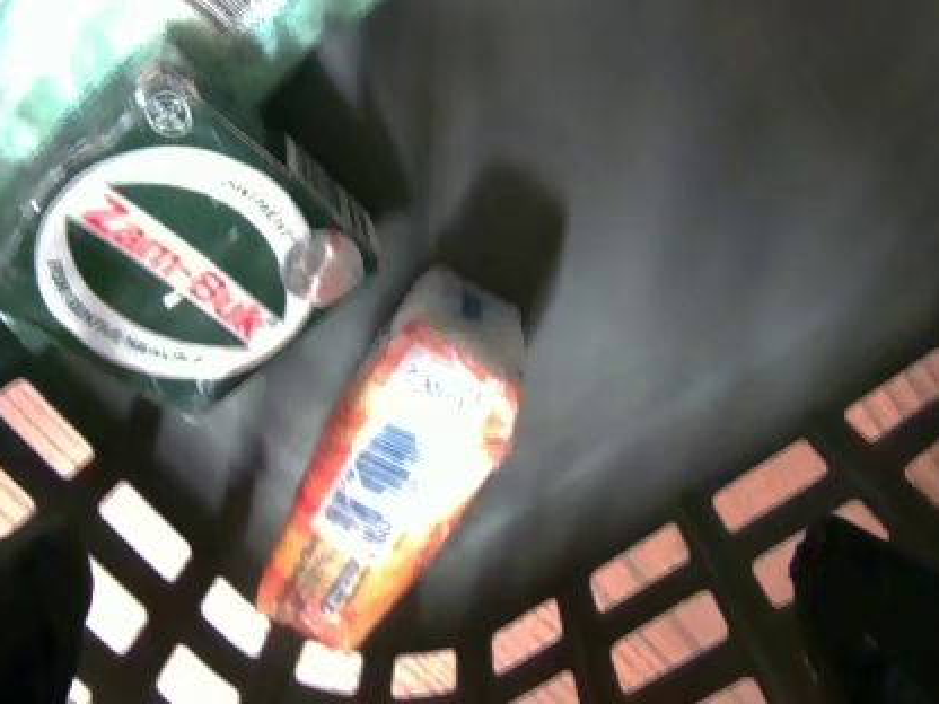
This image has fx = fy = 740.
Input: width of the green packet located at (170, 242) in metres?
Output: Approx. 0.062 metres
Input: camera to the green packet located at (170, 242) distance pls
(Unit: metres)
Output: Approx. 0.148 metres
